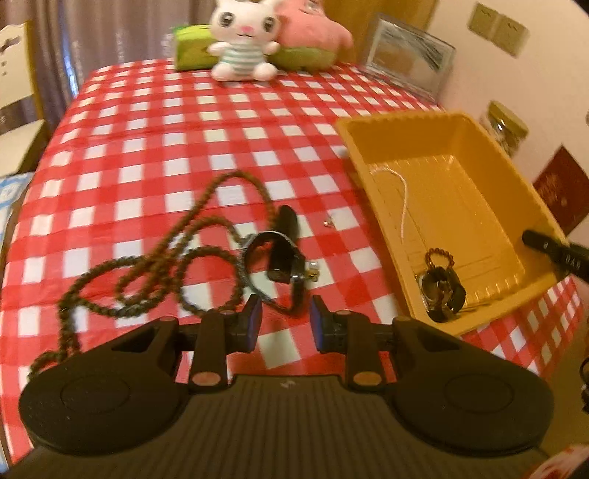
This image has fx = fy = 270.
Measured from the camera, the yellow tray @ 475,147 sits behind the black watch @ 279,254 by 6.8 centimeters.
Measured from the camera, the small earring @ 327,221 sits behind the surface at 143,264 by 7.3 centimeters.
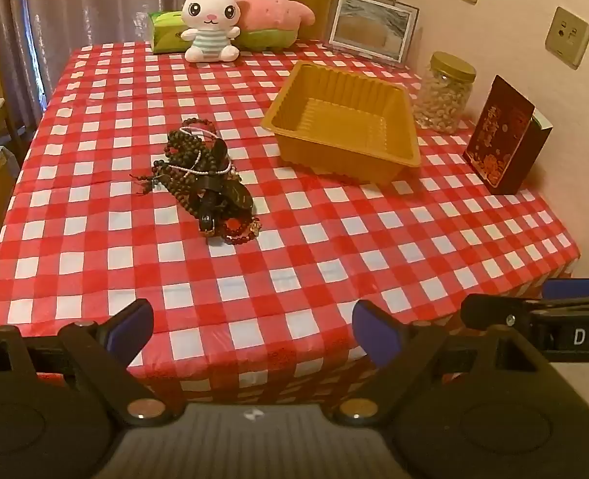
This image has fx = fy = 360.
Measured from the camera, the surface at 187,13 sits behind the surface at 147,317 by 47.9 centimeters.
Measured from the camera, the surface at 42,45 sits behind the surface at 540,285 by 76.4 centimeters.
